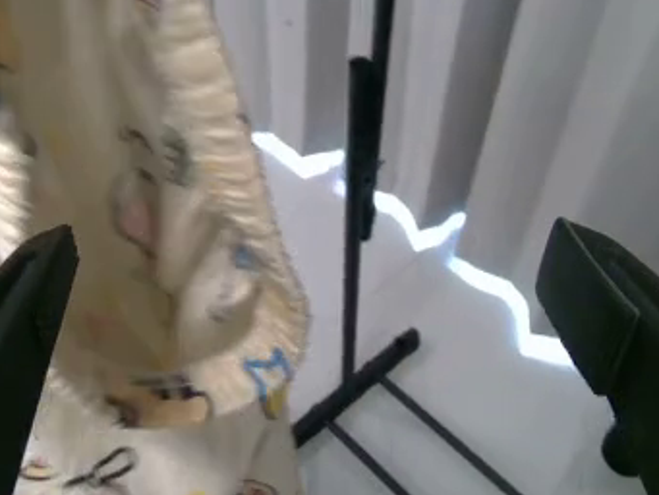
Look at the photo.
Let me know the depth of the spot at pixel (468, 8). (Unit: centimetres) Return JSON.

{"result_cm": 103.9}

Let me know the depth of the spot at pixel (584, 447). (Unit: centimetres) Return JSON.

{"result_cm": 117.1}

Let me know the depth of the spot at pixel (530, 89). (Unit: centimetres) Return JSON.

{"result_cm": 106.3}

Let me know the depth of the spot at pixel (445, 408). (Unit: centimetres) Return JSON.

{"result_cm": 122.6}

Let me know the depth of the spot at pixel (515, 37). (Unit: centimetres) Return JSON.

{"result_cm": 104.4}

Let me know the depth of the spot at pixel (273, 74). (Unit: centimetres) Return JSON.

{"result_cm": 142.2}

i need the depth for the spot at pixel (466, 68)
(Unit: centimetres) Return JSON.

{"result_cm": 111.4}

